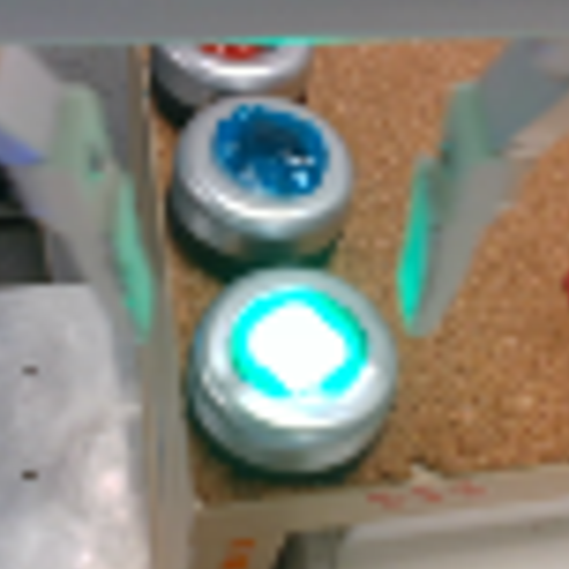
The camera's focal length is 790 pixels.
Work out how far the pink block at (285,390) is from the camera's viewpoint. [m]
No pink block in this image
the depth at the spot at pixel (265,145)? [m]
About 0.291 m
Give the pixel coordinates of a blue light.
(258,168)
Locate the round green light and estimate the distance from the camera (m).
(288,355), 0.246 m
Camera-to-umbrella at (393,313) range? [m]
Can't see any umbrella
